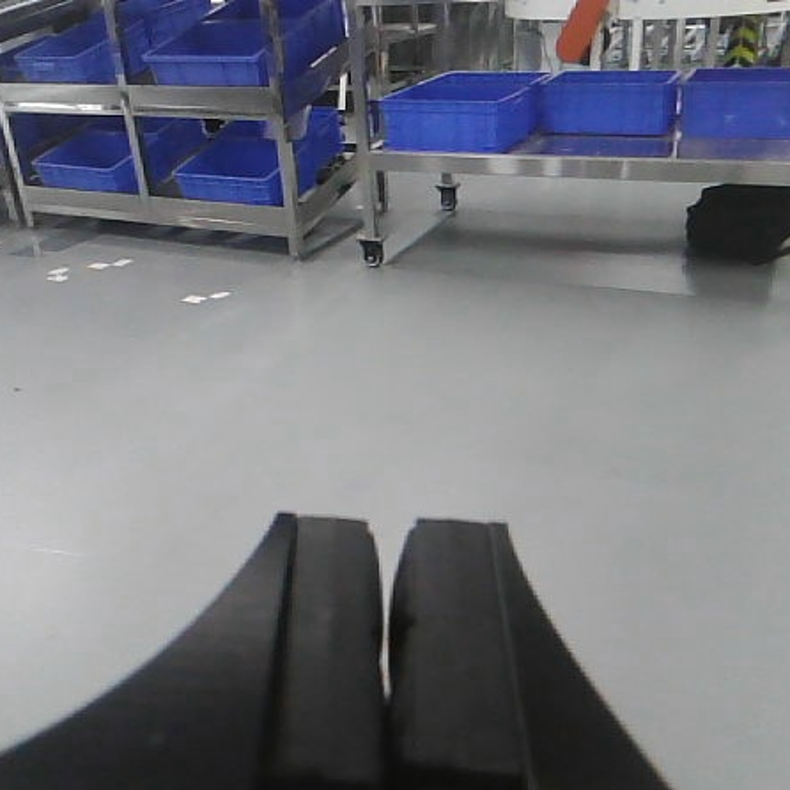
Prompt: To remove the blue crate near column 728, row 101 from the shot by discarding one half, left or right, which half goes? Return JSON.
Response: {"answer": "right"}

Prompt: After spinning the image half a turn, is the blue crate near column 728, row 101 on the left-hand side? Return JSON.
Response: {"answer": "yes"}

